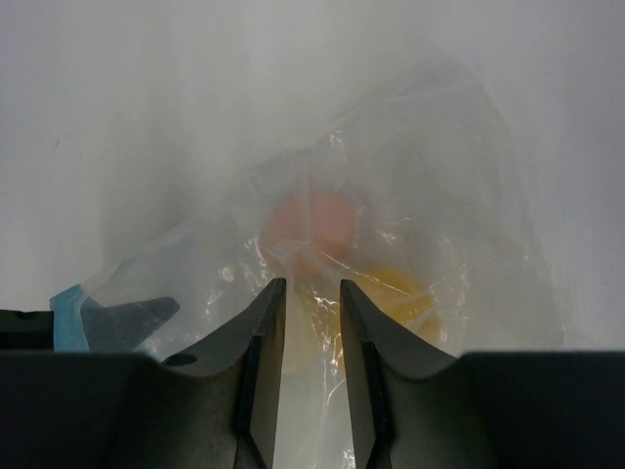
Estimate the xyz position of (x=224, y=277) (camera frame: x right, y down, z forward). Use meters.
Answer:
(-0.065, 0.028, 0.269)

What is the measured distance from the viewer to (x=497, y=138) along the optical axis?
0.226 meters

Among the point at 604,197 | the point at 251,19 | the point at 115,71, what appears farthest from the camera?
the point at 115,71

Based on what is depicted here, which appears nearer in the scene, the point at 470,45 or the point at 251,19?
the point at 470,45

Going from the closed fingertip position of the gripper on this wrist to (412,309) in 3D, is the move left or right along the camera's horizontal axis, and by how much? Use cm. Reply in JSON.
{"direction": "right", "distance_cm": 6.2}

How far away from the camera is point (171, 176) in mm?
275

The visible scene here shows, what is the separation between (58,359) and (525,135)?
0.817 feet

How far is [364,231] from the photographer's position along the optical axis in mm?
245

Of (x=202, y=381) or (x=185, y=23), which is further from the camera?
(x=185, y=23)

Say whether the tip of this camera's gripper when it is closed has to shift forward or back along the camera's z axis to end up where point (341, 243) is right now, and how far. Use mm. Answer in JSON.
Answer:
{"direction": "forward", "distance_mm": 101}

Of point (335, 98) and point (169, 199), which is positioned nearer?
point (335, 98)

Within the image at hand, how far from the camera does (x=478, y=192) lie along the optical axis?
0.752ft

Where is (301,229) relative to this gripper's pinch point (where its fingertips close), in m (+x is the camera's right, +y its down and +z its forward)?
(-0.008, -0.026, 0.107)

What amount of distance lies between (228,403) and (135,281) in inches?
10.33

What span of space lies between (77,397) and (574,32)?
281mm

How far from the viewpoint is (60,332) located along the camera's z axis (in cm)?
19.0

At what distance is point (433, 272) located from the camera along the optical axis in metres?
0.236

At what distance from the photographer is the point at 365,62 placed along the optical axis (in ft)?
0.794

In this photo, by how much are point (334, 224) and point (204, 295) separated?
107 mm

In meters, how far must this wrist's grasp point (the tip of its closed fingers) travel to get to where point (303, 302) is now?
0.105

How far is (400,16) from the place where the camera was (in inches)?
9.32

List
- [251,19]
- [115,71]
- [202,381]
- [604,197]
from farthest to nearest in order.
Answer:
1. [115,71]
2. [251,19]
3. [604,197]
4. [202,381]

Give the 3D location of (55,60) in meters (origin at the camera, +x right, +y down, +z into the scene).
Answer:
(-0.204, -0.139, 0.295)

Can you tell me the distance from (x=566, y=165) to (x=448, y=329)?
0.387 feet

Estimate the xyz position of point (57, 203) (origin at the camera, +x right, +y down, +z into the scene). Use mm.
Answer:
(-204, -28, 298)

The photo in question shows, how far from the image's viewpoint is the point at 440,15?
23.1cm

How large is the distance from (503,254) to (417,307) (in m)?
0.060
